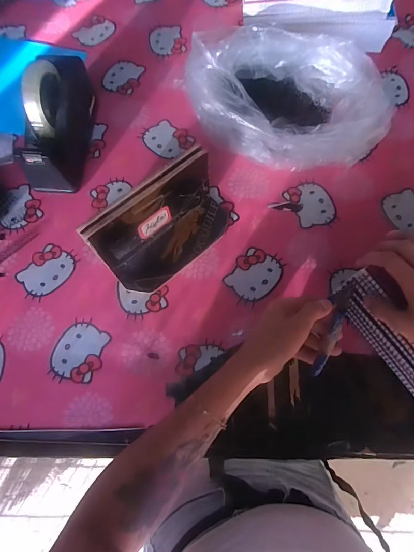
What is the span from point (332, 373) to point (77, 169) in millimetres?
509

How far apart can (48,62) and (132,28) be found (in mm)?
273

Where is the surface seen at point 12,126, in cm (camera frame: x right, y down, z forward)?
(-38.7, -29.8, 68.5)

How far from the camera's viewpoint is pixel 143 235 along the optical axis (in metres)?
0.508

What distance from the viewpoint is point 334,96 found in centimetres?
58.9

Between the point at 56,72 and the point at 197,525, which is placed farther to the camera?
the point at 56,72

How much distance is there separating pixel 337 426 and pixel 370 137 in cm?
43.5

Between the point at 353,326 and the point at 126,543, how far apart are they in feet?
1.233

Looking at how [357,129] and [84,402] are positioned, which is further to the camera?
[357,129]

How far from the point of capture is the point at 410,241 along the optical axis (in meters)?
0.394

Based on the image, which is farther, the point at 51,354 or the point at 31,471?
the point at 31,471

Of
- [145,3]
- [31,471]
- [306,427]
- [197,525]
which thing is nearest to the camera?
[197,525]

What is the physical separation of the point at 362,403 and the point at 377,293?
0.532 ft

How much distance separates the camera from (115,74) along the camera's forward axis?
67.1 cm

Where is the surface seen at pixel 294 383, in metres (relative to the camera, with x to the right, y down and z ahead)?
(0.121, 0.148, 0.474)

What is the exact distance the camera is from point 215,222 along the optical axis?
0.549m

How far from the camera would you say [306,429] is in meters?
0.457

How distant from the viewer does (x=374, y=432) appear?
1.479 ft

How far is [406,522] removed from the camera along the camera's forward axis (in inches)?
46.74

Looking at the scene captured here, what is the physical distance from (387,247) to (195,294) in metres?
0.263

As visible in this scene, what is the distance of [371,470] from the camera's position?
4.043ft

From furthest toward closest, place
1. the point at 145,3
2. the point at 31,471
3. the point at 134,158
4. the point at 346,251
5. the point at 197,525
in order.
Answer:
the point at 31,471 > the point at 145,3 > the point at 134,158 > the point at 346,251 > the point at 197,525

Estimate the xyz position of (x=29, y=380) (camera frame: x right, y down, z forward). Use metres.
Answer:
(-0.247, 0.145, 0.479)
